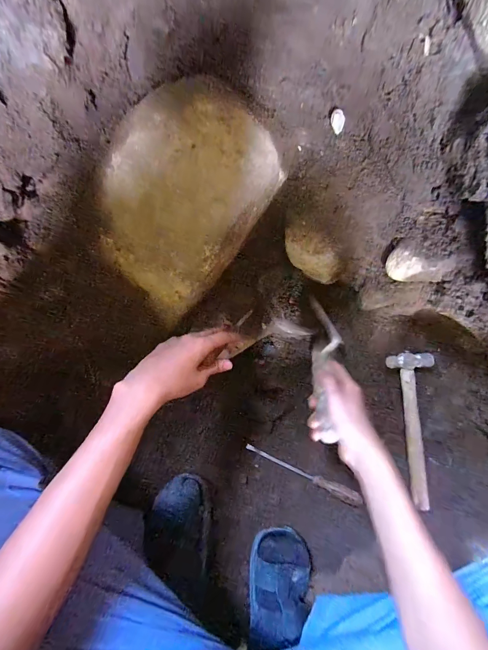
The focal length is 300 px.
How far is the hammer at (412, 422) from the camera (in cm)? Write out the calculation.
Edge pixels: (417, 353), (417, 509)
True size across the line of sight ~ 26.3 cm
Size in the image = 509 - 353 = 156 px
Distance = focal length * true size / size in the image = 300 * 26.3 / 156 = 50.6 cm
